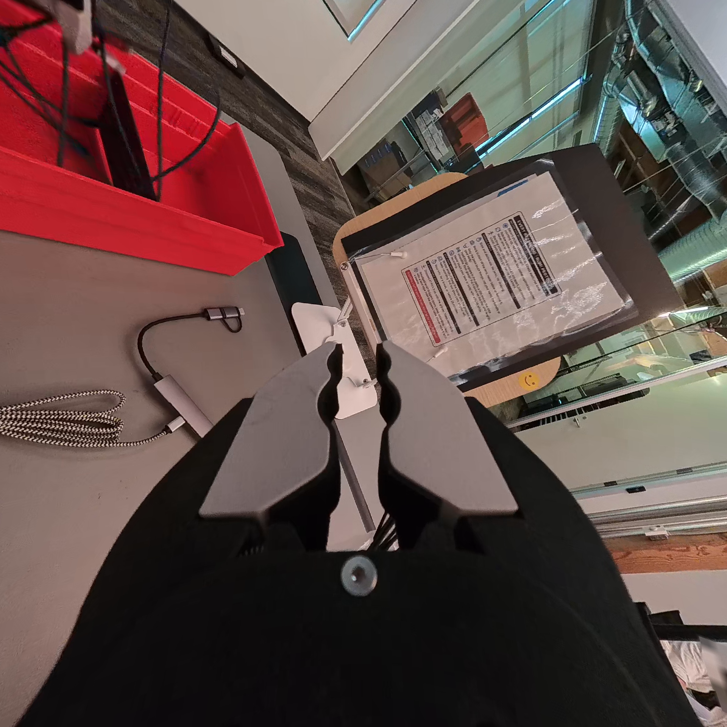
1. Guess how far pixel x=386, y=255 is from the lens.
0.46m
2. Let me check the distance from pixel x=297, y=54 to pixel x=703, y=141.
3.45m
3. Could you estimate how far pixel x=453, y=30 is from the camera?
2.62m
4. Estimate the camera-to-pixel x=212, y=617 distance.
0.05m
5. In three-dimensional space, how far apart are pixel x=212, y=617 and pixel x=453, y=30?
3.96m
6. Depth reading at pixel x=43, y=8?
0.24m
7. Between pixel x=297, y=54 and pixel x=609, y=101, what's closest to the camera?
pixel x=297, y=54
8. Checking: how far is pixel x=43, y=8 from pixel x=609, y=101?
5.39m
